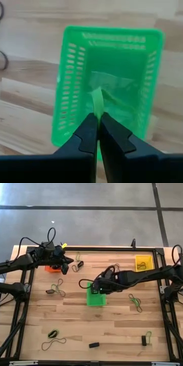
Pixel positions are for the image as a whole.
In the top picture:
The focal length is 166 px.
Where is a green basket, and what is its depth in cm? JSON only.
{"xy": [70, 126], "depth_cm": 24.6}
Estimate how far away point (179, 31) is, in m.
0.206
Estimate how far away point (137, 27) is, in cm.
22.3
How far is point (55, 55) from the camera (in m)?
0.269
